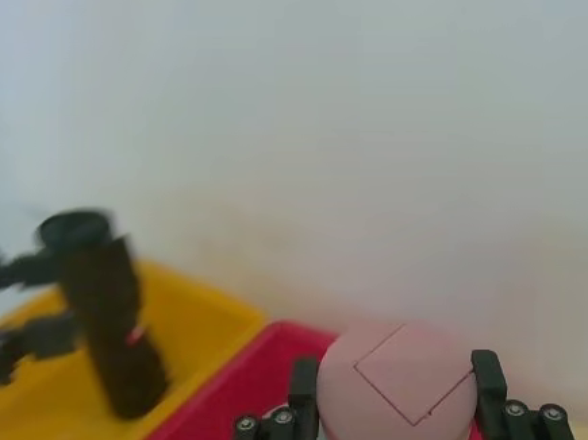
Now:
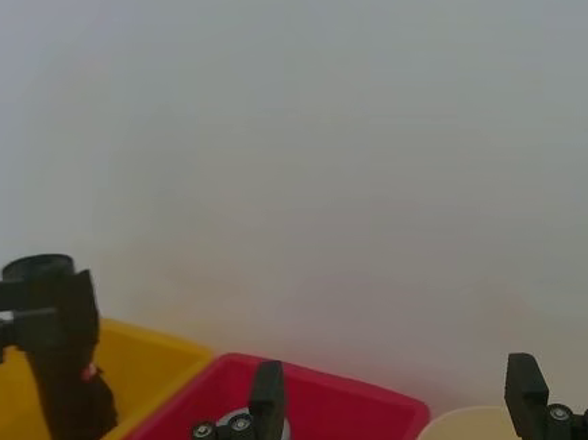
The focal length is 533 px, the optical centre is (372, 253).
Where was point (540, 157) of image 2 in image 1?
out of view
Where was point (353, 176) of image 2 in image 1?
[538, 84]
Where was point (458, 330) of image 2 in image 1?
out of view
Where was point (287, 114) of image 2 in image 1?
out of view
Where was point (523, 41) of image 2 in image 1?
out of view
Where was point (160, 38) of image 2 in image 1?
out of view
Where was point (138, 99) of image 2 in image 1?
out of view
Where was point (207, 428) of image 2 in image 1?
on the gripper
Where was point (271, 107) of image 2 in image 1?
out of view
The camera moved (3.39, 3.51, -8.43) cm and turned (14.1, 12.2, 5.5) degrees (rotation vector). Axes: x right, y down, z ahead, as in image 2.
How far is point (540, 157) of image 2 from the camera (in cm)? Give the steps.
In image 1: out of view, so can't triangulate
Depth by eye: about 33.5 cm
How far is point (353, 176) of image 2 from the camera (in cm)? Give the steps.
In image 1: (538, 84)
Lens distortion: small
With the camera's turn undone = (538, 84) rotated by (-14.1, -12.2, -5.5) degrees = (405, 216)
Shift in x = 405 - 353 = 52 px
Pixels from centre = 405 - 372 = 33 px
Depth = (focal length * move right - pixels from centre * move ahead) / shift = (533 * 3.39 - 33 * (-8.43)) / 52 = (1806.87 - (-278.19)) / 52 = 2085.06 / 52 = 40.1 cm
